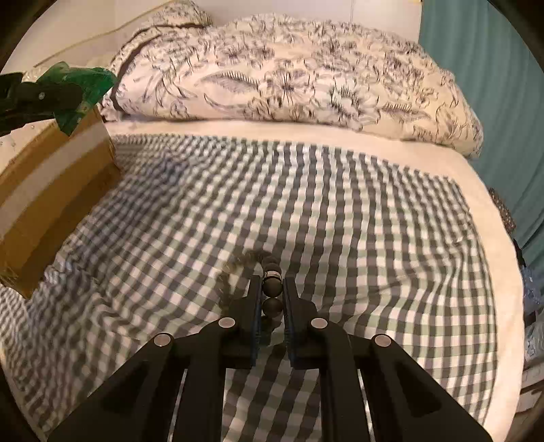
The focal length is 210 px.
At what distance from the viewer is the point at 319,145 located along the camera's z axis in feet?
0.961

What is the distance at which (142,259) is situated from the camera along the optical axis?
186mm

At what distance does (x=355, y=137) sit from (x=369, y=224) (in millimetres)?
224

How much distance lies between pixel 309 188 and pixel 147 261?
194mm

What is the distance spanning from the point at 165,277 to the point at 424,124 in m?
0.503

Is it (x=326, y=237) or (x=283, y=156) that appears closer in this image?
(x=326, y=237)

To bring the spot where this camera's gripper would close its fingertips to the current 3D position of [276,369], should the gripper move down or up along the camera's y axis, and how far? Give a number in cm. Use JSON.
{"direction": "down", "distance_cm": 6.3}

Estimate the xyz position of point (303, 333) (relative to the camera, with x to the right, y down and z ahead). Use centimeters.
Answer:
(1.2, 4.0, 7.2)

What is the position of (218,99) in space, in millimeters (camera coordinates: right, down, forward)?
(-104, -254, 349)

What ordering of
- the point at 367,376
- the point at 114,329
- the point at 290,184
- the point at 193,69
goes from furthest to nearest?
the point at 193,69 → the point at 290,184 → the point at 114,329 → the point at 367,376

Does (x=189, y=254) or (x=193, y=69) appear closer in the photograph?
(x=189, y=254)

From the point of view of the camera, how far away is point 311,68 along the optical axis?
312 millimetres

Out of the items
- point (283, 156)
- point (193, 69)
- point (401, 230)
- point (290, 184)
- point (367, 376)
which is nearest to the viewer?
point (367, 376)

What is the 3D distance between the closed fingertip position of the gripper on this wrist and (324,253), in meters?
0.080

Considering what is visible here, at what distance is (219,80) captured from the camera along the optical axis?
1.075 ft

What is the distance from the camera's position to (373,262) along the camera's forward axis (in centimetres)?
17.6

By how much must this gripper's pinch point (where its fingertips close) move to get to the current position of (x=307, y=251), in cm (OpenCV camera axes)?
(3.3, -1.5, 6.6)

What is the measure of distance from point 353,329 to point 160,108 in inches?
20.87

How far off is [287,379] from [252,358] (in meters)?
0.086

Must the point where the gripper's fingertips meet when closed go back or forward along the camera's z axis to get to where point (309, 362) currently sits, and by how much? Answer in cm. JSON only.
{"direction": "back", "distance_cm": 6.7}

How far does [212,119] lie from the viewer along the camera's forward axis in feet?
1.314

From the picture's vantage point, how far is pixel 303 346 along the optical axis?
6.6cm

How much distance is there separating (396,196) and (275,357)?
220 mm

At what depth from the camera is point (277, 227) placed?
0.212 m

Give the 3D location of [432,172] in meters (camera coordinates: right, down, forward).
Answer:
(0.277, -0.096, 0.274)

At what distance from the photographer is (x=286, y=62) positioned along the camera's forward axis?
31.7 centimetres
